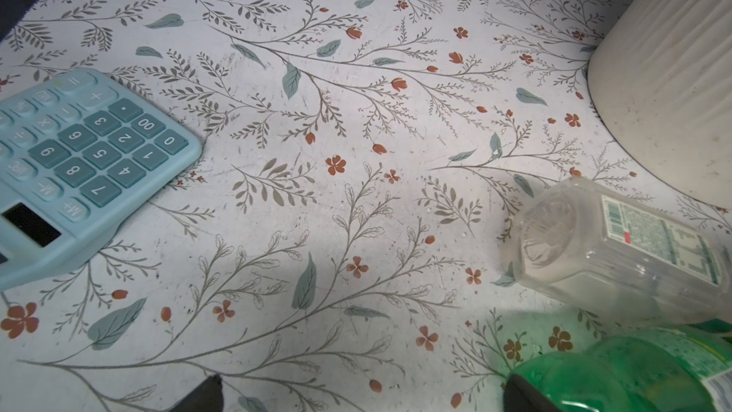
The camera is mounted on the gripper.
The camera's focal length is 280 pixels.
Which direction, left or right, is a sideways-moving arm going if it passes over the green bottle at [663, 391] before the teal calculator at [68, 153]?
left
Which side edge of the image does the green bottle at [663, 391] manage to be nearer to than the teal calculator at [68, 153], left or right?
right
